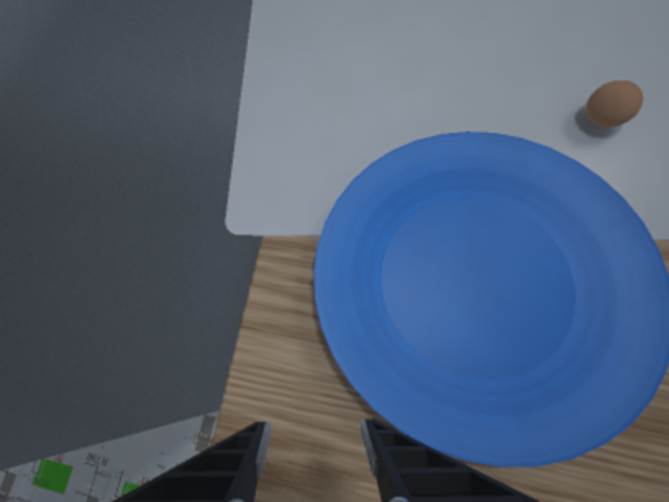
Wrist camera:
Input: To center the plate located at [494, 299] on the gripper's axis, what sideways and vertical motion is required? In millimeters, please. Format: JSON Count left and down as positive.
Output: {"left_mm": -150, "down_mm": -26}
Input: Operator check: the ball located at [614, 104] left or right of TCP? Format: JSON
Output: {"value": "right"}
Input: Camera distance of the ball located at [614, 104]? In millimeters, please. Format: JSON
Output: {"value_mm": 322}
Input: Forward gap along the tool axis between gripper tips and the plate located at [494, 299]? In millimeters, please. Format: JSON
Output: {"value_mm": 169}
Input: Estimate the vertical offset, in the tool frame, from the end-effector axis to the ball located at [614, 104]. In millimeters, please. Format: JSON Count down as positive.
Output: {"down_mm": -192}
